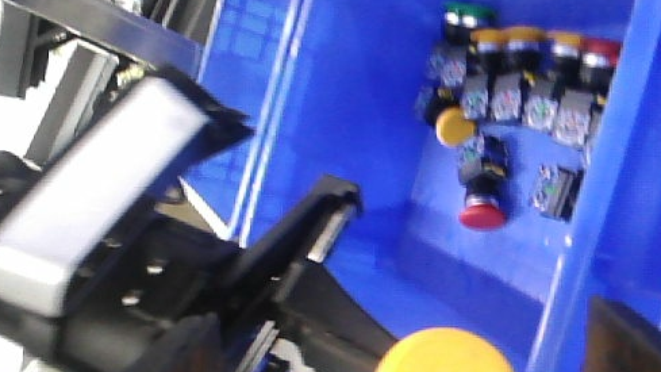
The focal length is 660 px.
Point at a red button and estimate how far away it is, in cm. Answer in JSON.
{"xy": [481, 217], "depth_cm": 52.5}
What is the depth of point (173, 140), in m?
0.20
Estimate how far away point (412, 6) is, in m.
0.66
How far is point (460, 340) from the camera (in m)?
0.17
